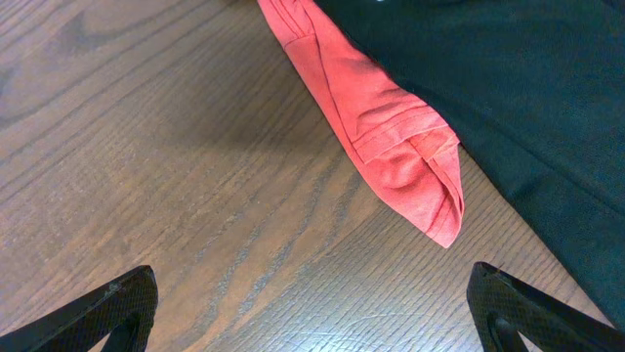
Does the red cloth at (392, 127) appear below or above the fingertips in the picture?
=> above
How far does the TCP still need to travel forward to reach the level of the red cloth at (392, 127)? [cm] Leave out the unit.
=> 13.7
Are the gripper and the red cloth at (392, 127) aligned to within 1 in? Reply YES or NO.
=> NO
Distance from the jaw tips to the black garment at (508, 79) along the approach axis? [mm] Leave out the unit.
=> 162
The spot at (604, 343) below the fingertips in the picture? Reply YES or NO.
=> YES
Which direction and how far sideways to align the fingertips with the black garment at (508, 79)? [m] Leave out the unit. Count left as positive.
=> -0.141
